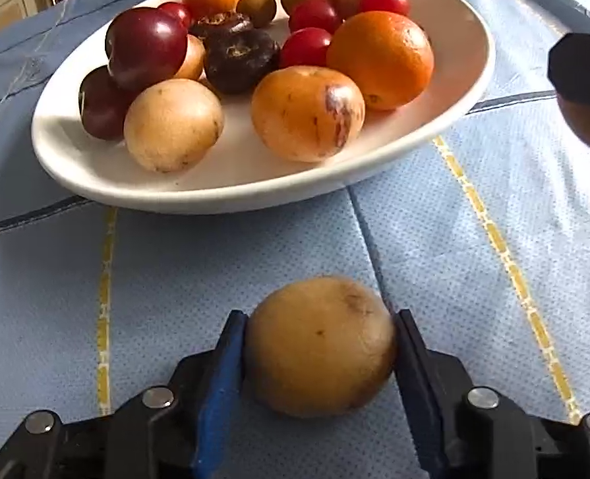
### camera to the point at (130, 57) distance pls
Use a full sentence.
The point at (130, 57) has a depth from the camera of 153 mm.

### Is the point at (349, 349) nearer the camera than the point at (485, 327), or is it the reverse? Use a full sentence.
For the point at (349, 349) versus the point at (485, 327), closer to the camera is the point at (349, 349).

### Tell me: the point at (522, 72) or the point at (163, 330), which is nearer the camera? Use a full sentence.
The point at (522, 72) and the point at (163, 330) differ in depth, and the closer of them is the point at (163, 330).

